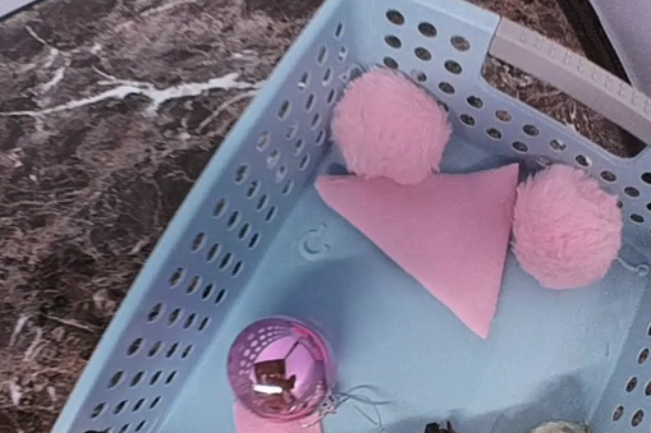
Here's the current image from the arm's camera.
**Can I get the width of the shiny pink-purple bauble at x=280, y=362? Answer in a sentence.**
The span of the shiny pink-purple bauble at x=280, y=362 from edge to edge is 0.044 meters.

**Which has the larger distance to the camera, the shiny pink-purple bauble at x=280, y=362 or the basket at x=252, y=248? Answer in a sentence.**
Of the shiny pink-purple bauble at x=280, y=362 and the basket at x=252, y=248, the more distant from the viewpoint is the basket.

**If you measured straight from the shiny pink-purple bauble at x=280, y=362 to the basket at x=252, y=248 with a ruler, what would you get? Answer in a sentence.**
The direct distance between the shiny pink-purple bauble at x=280, y=362 and the basket at x=252, y=248 works out to 0.056 meters.

